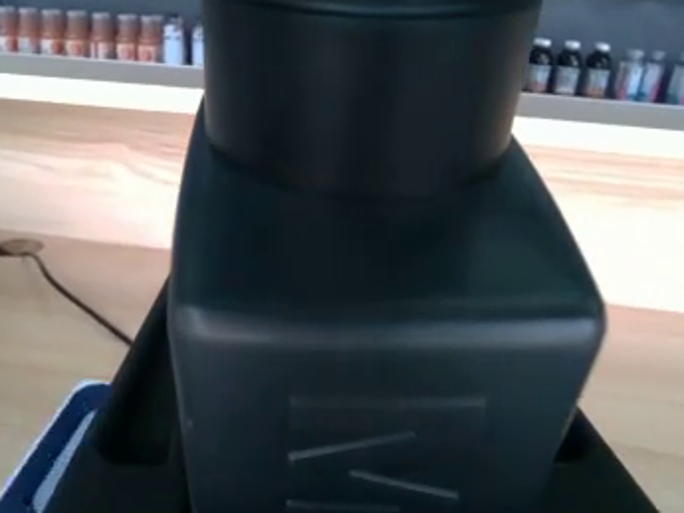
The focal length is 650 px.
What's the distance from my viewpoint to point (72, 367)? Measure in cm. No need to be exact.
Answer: Looks like 44 centimetres.
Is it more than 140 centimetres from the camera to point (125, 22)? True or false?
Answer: True
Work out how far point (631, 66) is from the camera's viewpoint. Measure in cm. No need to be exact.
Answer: It's about 178 centimetres away.
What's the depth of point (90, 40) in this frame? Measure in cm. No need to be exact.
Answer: That's 184 centimetres.
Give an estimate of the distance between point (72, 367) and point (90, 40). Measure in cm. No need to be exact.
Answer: Looks like 166 centimetres.
